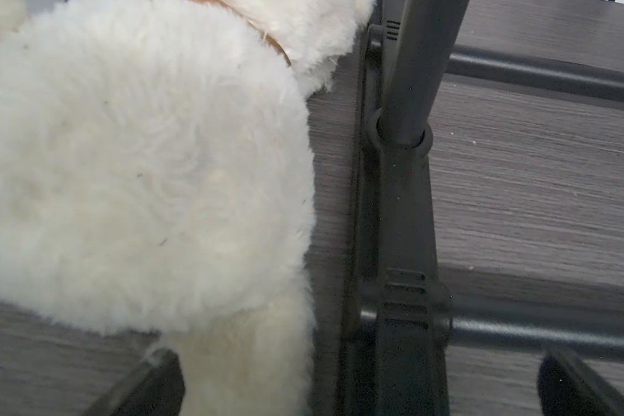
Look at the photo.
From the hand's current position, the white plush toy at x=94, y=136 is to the left.
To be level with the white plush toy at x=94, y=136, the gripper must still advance 21 mm.
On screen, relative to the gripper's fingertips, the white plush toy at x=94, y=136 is higher.
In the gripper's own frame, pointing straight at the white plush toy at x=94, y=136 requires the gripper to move up.
